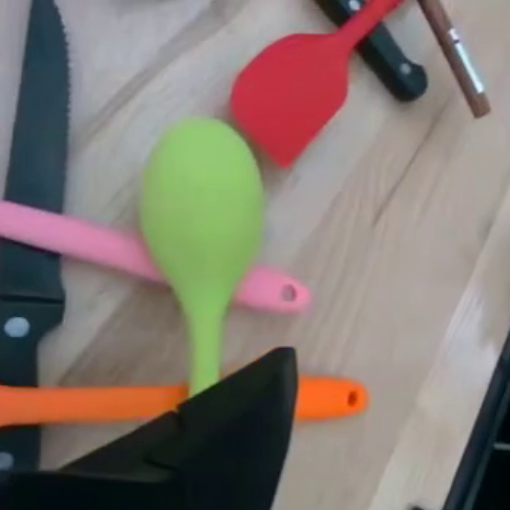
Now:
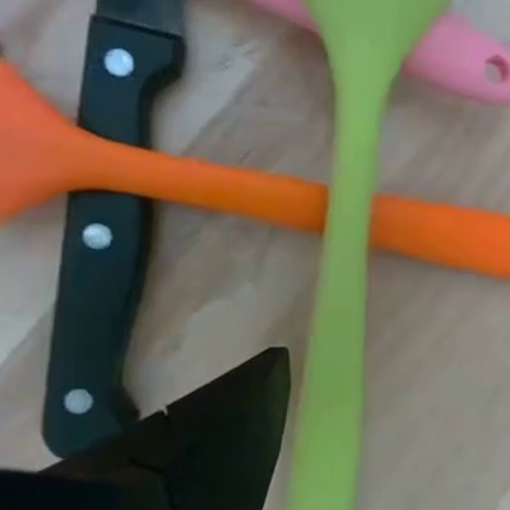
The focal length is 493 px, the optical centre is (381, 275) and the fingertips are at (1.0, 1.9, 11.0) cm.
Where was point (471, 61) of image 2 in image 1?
[272, 289]
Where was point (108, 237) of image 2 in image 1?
[10, 460]
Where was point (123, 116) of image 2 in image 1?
[20, 365]
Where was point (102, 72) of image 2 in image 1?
[2, 335]
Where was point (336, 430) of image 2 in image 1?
out of view
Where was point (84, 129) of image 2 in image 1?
out of view
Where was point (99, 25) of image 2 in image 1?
out of view
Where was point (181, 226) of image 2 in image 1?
[62, 438]
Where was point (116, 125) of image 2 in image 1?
[13, 372]
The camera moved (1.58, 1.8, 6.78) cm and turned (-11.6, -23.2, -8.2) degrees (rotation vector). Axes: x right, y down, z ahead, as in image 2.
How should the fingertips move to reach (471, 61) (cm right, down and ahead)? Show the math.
In image 1: (272, 289)
Lens distortion: small
Without the rotation = (272, 289) rotated by (11.6, 23.2, 8.2) degrees = (481, 186)
Shift in y = 186 - 61 = 125 px
Pixels from centre = 186 - 275 = -89 px
Depth = (focal length · move down - pixels from centre · move ahead) / shift = (493 · 1.8 - (-89) · 6.78) / 125 = (887.4 - (-603.42)) / 125 = 1490.82 / 125 = 11.9 cm
Right of the camera = (x - centre x) · depth / focal length = (471 - 381) · 11.9 / 493 = 2.2 cm
Down from the camera = (y - centre y) · depth / focal length = (61 - 275) · 11.9 / 493 = -5.2 cm
From the fingertips = (right, down, depth) - fingertips = (2.2, -5.2, 11.9) - (1.0, 1.9, 11.0) = (1.2, -7.1, 0.9) cm
Between the fingers? no
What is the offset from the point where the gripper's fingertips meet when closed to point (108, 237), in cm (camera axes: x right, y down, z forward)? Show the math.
In image 1: (10, 460)
Lens distortion: small
Without the rotation = (10, 460) rotated by (11.6, 23.2, 8.2) degrees = (258, 300)
Shift in x = 258 - 108 = 150 px
Pixels from centre = 258 - 381 = -123 px
Depth = (focal length · move right - pixels from centre · move ahead) / shift = (493 · 1.58 - (-123) · 6.78) / 150 = (778.94 - (-833.94)) / 150 = 1612.88 / 150 = 10.8 cm
Right of the camera = (x - centre x) · depth / focal length = (108 - 381) · 10.8 / 493 = -6.0 cm
Down from the camera = (y - centre y) · depth / focal length = (237 - 275) · 10.8 / 493 = -0.8 cm
From the fingertips = (right, down, depth) - fingertips = (-6.0, -0.8, 10.8) - (1.0, 1.9, 11.0) = (-7.0, -2.7, -0.2) cm
Between the fingers? no
